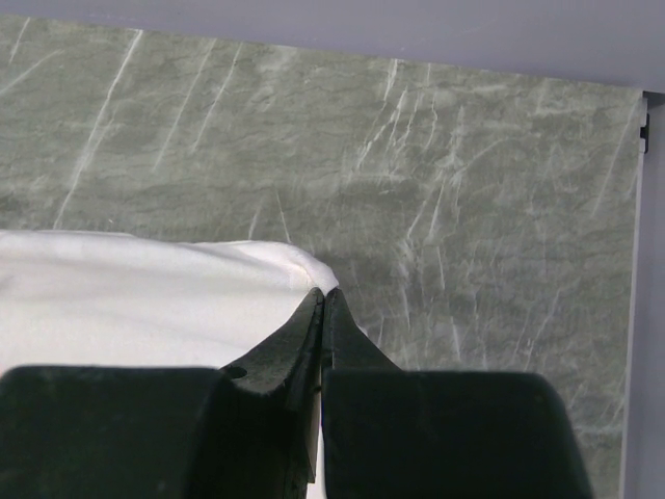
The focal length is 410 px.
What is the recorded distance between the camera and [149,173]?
0.818 feet

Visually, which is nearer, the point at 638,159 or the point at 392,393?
the point at 392,393

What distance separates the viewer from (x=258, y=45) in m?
0.257

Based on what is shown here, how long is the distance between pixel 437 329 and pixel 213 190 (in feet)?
0.531

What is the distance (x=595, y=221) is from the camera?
260 millimetres

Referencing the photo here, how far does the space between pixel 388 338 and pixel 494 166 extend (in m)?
0.127

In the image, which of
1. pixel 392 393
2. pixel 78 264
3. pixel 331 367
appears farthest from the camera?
pixel 78 264

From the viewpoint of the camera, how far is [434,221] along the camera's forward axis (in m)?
0.255

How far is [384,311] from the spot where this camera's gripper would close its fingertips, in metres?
0.109

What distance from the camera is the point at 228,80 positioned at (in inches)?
10.03

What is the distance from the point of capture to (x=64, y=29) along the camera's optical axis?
25.2 cm

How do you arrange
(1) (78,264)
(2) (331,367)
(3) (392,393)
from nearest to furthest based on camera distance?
(3) (392,393) → (2) (331,367) → (1) (78,264)

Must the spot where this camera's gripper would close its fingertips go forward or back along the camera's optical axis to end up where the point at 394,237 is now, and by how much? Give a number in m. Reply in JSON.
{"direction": "forward", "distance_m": 0.104}

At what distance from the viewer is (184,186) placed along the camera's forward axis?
0.250m

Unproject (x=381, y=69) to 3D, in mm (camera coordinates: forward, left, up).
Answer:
(259, -26, 113)

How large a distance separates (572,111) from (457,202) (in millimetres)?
97

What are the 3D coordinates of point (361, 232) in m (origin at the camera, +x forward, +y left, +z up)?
(0.253, -0.013, 0.009)

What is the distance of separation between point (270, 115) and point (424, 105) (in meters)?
0.097

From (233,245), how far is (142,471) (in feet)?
0.736

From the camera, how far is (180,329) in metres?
0.247

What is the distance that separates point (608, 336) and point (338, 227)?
184mm

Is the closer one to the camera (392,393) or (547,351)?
(392,393)

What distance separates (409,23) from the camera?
0.845 ft

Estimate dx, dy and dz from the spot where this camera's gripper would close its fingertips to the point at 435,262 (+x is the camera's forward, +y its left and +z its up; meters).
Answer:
(0.104, -0.064, 0.009)

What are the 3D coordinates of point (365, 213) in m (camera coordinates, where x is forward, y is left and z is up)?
(0.254, -0.015, 0.021)

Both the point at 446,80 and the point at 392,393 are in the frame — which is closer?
the point at 392,393

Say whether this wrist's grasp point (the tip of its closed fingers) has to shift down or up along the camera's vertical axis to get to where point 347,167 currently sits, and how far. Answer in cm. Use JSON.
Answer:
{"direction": "up", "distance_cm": 6.8}
